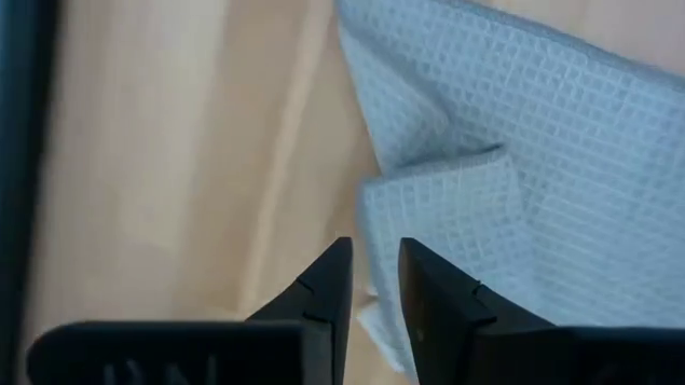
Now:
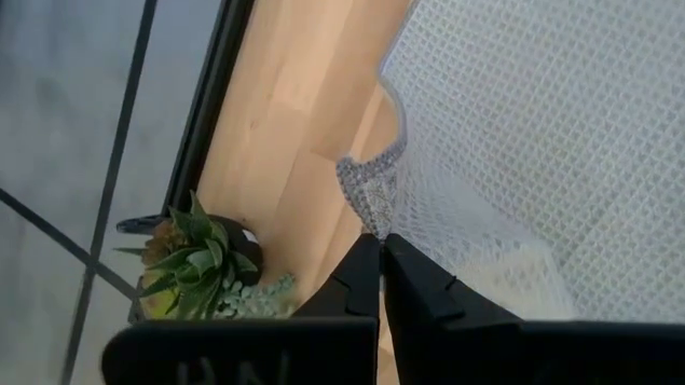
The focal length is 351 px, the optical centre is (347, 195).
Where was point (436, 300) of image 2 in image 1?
on the gripper
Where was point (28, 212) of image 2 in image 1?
out of view
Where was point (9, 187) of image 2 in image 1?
out of view
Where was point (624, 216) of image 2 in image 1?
hidden
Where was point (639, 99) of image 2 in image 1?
[579, 204]
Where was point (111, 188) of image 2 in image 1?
out of view
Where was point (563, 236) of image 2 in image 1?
hidden
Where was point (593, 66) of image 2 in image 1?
[527, 166]
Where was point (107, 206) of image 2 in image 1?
out of view
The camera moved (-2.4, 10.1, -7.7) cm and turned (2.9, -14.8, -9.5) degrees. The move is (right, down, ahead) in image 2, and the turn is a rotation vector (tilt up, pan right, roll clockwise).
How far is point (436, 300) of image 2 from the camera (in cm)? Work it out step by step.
In image 1: it moves with the camera, so can't triangulate
Estimated depth ≈ 6.6 cm
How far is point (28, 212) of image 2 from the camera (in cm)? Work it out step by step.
In image 1: out of view, so can't triangulate
Estimated depth ≈ 198.5 cm
